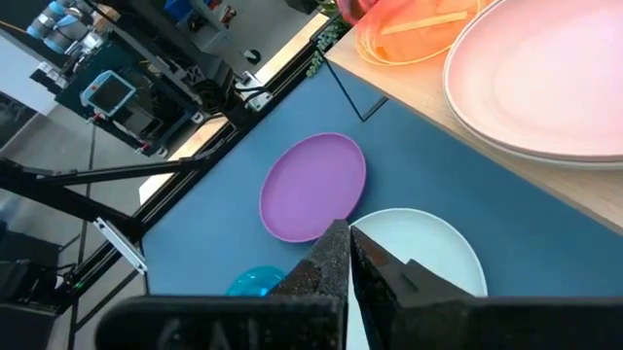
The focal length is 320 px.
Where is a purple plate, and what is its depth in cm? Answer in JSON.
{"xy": [314, 183], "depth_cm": 52.0}
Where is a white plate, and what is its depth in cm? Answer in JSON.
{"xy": [419, 237], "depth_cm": 38.8}
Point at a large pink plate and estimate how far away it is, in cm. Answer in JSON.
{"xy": [532, 72], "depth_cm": 26.3}
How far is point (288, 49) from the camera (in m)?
0.80
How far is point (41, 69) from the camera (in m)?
2.19
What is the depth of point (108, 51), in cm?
221.6
